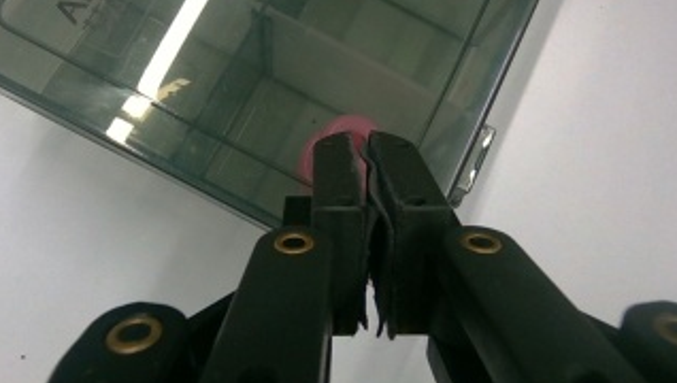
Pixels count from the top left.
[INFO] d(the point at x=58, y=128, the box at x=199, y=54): 6.7 centimetres
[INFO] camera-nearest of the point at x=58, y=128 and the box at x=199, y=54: The box at x=199, y=54
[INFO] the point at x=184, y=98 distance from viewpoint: 11.4 centimetres
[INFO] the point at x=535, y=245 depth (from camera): 16.3 centimetres
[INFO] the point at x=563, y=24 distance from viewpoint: 18.1 centimetres
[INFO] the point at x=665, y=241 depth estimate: 16.9 centimetres
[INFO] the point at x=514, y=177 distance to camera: 16.6 centimetres
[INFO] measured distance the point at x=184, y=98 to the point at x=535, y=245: 12.5 centimetres
